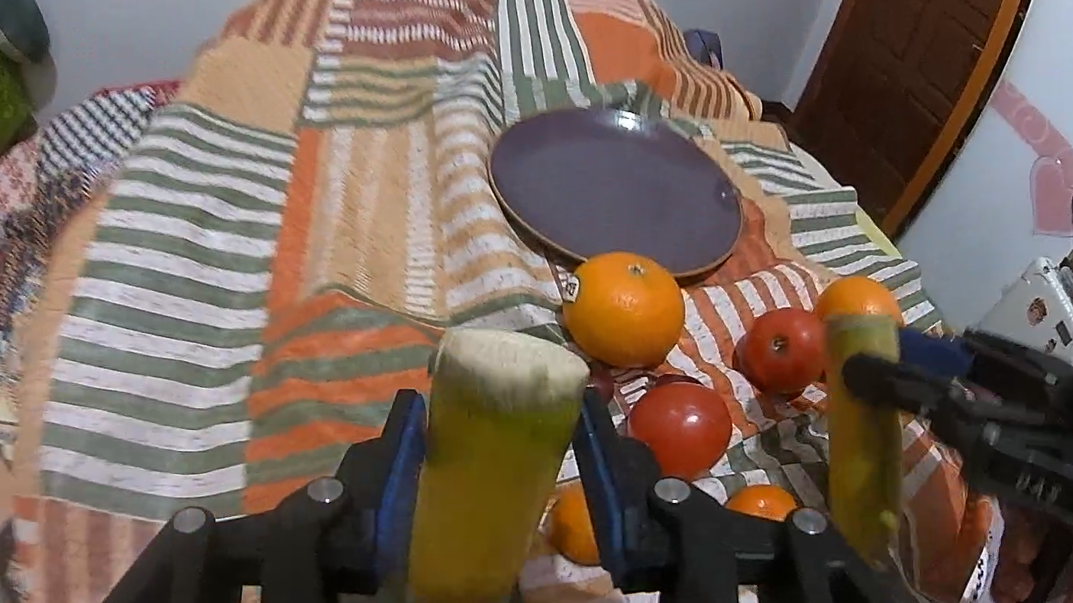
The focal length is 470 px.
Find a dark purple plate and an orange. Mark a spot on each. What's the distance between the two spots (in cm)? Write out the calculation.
Dark purple plate: at (599, 180), depth ≈ 33.8 cm
Orange: at (625, 307), depth ≈ 21.5 cm
Gap across the image ≈ 8.9 cm
Depth gap = 33.8 − 21.5 = 12.3 cm
Distance = √(gap across the image² + depth gap²) = √(8.9² + 12.3²) = 15.2 cm
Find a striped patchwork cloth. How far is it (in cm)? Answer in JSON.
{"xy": [277, 259], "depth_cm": 26.2}
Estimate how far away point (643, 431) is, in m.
0.18
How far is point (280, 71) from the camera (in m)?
0.37
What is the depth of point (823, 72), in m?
1.69
